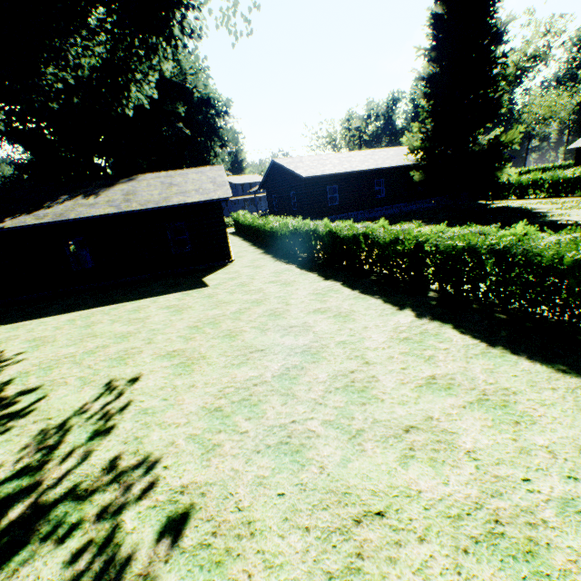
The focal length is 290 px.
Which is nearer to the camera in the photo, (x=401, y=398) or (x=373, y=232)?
(x=401, y=398)

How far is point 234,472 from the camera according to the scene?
11.9 ft

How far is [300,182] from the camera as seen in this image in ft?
80.2

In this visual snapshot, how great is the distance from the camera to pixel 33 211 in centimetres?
1437

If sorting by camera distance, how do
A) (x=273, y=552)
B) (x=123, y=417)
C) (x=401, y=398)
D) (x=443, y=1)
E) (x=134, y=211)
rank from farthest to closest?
(x=443, y=1), (x=134, y=211), (x=123, y=417), (x=401, y=398), (x=273, y=552)

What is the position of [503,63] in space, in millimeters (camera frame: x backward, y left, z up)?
(-20922, -15332, 16378)

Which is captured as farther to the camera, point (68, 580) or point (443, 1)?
point (443, 1)

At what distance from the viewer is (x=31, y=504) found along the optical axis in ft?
11.8

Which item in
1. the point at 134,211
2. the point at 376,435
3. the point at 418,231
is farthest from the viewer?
the point at 134,211

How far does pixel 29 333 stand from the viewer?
9805 millimetres

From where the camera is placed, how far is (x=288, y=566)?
2.63 metres

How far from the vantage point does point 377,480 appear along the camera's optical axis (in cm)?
328

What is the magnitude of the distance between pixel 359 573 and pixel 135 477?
289cm

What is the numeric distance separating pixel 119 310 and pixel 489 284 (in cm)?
1184

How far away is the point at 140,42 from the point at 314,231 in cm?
1057

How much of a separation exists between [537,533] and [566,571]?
11.0 inches

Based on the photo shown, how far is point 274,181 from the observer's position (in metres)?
29.8

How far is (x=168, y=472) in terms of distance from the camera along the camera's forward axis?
12.3 ft

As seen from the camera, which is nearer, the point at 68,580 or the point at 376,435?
the point at 68,580

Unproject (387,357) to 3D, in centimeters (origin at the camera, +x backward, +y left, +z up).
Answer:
(-558, -186, -128)

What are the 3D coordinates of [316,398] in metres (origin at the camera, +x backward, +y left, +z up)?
(-4.74, -0.42, -1.76)

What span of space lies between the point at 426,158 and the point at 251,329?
23.8 meters

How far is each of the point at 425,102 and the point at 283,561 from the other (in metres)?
30.4
